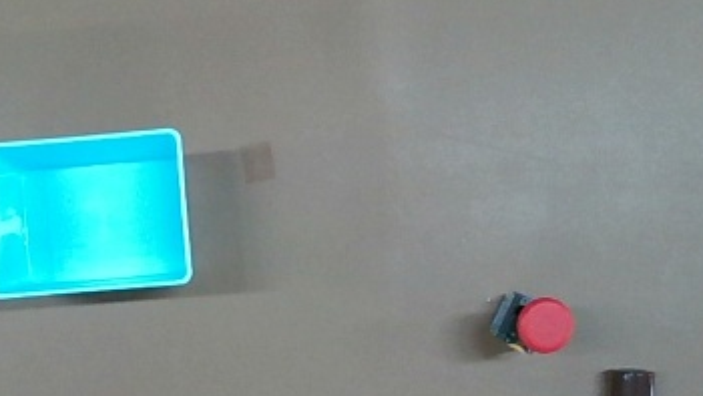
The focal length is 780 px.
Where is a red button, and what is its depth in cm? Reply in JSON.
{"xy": [545, 322], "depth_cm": 53.6}
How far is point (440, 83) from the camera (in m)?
0.605
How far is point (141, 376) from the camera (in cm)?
61.7
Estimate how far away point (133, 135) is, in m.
0.538
